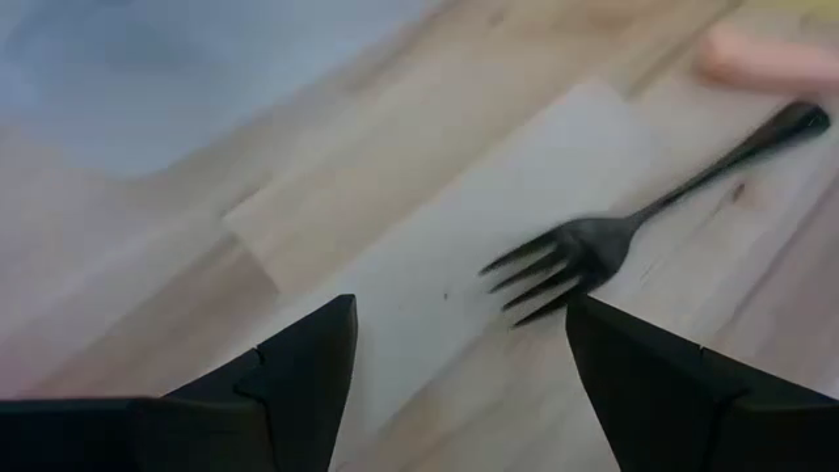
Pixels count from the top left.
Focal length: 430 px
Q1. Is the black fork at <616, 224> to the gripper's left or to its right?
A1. right

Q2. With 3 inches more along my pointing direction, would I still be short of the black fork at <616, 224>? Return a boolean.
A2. false

